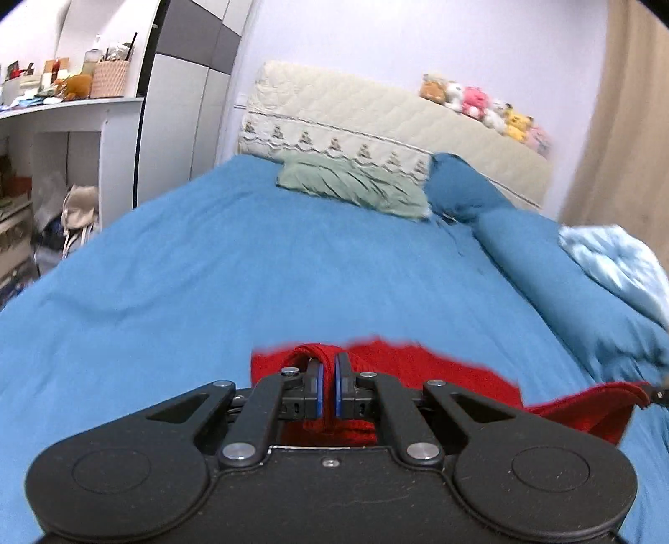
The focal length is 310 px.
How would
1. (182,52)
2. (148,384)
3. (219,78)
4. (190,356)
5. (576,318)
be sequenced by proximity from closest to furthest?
1. (148,384)
2. (190,356)
3. (576,318)
4. (182,52)
5. (219,78)

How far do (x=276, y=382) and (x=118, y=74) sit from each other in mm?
1008

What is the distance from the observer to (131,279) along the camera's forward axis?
1.489 feet

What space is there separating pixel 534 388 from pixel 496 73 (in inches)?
69.24

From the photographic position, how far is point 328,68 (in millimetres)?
1354

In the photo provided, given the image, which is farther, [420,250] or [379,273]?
[420,250]

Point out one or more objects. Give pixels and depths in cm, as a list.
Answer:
- headboard (376, 121): 139.8 cm
- green pillow (355, 184): 119.3 cm
- blue bed sheet (250, 268): 60.0 cm
- wardrobe (184, 105): 99.7 cm
- small red knit garment (439, 372): 46.5 cm

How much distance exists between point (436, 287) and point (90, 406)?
0.74m

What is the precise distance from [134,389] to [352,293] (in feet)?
1.44

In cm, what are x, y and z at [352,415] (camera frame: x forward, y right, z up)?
(10.1, 0.8, -4.4)

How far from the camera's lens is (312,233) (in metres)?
0.84

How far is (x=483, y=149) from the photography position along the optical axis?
1.44 meters

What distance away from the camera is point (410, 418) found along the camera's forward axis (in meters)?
0.07

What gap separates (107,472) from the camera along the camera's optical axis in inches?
1.70

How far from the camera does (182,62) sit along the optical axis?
32.92 inches

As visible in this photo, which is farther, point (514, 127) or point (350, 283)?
point (514, 127)

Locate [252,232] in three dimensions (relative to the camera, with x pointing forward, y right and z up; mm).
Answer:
(741, -192, 141)

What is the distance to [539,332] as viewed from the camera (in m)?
0.67
